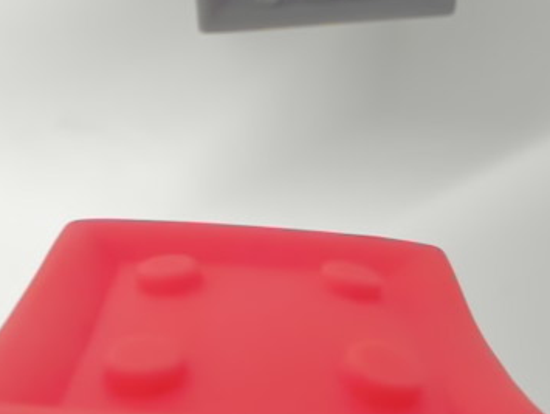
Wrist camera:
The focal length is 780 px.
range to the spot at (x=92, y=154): 226 mm
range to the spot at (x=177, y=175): 229 mm
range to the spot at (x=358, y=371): 73 mm
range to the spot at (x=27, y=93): 221 mm
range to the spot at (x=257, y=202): 231 mm
